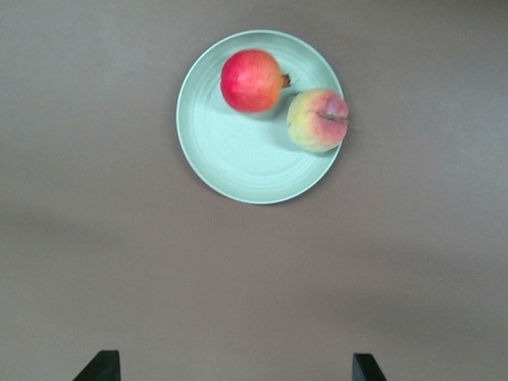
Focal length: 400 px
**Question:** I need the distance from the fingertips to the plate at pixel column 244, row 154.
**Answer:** 42.3 cm

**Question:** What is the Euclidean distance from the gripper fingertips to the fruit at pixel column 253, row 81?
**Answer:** 35.0 cm

